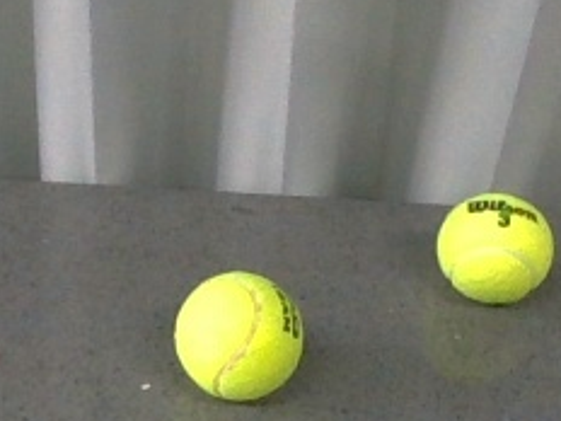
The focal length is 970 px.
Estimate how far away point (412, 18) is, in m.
0.66
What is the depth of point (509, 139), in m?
0.69
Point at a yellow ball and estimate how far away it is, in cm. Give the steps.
Location: (494, 240)
Endpoints: (438, 249), (552, 249)
Span in pixels = 552 − 438 = 114 px
Physical span ≈ 6.6 cm
Depth = focal length × physical span ÷ span in pixels = 970 × 6.6 ÷ 114 = 56.2 cm
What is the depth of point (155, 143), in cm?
72.1
